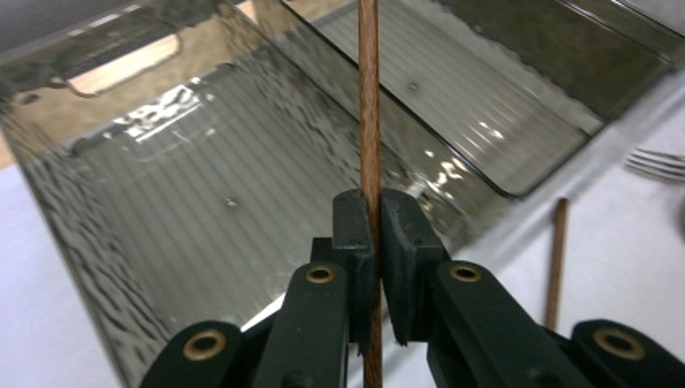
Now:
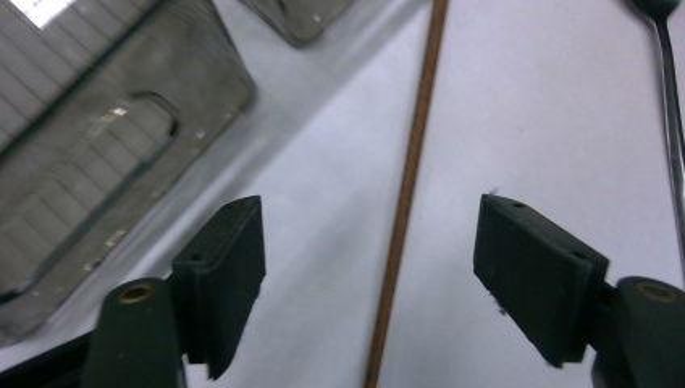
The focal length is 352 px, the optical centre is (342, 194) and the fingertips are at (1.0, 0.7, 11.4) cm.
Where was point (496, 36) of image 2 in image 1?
[601, 259]
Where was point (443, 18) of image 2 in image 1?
[562, 242]
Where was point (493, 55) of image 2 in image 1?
[600, 273]
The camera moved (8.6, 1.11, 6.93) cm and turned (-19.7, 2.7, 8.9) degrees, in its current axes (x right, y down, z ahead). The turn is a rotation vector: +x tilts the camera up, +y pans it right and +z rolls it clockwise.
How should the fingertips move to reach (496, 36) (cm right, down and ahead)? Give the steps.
Same point in image 1: (601, 259)
Lens distortion: small
With the camera's turn undone = (601, 259) rotated by (19.7, -2.7, -8.9) degrees = (577, 98)
Shift in x = 577 - 496 = 81 px
Pixels from centre = 577 - 342 = 235 px
Depth = (focal length × move right - pixels from centre × move ahead) / shift = (352 × 8.6 - 235 × 6.93) / 81 = (3027.2 - 1628.55) / 81 = 1398.65 / 81 = 17.3 cm
Right of the camera = (x - centre x) × depth / focal length = (496 - 342) × 17.3 / 352 = 7.6 cm
Down from the camera = (y - centre y) × depth / focal length = (36 - 194) × 17.3 / 352 = -7.8 cm
From the fingertips = (right, down, depth) - fingertips = (7.6, -7.8, 17.3) - (1.0, 0.7, 11.4) = (6.6, -8.5, 5.9) cm
Between the fingers? no
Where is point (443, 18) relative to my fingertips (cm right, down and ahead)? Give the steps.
Same point in image 1: (562, 242)
Lens distortion: small
With the camera's turn undone = (562, 242) rotated by (19.7, -2.7, -8.9) degrees = (541, 87)
Shift in x = 541 - 443 = 98 px
Pixels from centre = 541 - 342 = 199 px
Depth = (focal length × move right - pixels from centre × move ahead) / shift = (352 × 8.6 - 199 × 6.93) / 98 = (3027.2 - 1379.07) / 98 = 1648.13 / 98 = 16.8 cm
Right of the camera = (x - centre x) × depth / focal length = (443 - 342) × 16.8 / 352 = 4.8 cm
Down from the camera = (y - centre y) × depth / focal length = (18 - 194) × 16.8 / 352 = -8.4 cm
From the fingertips = (right, down, depth) - fingertips = (4.8, -8.4, 16.8) - (1.0, 0.7, 11.4) = (3.8, -9.1, 5.4) cm
Between the fingers? no
